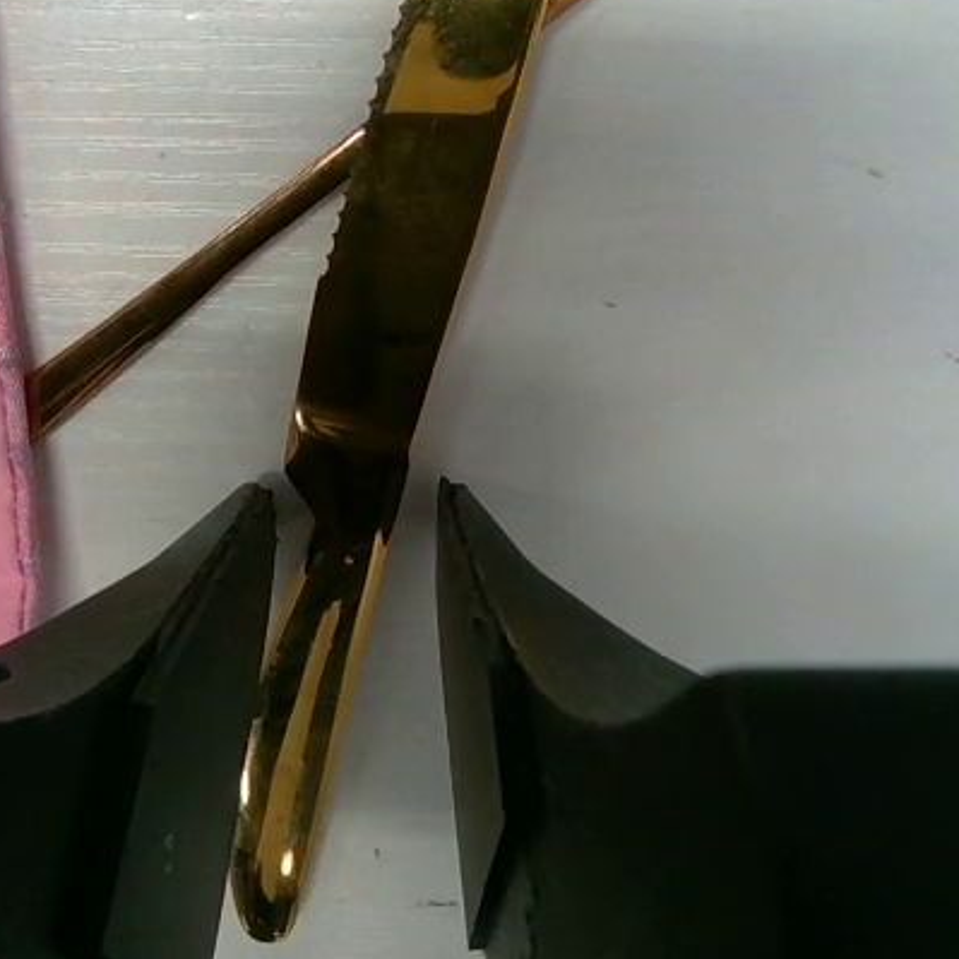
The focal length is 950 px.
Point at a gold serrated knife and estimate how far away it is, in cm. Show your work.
Pixel: (443, 109)
Opposite edges: (307, 342), (430, 376)
Size in the image = sqrt((430 - 307)**2 + (376 - 342)**2) = 128 px
True size ~ 1.8 cm
Depth = focal length * true size / size in the image = 950 * 1.8 / 128 = 13.4 cm
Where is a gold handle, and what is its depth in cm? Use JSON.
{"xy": [308, 681], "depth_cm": 15.9}
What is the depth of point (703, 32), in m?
0.12
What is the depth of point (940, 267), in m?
0.13
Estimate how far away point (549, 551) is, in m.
0.15
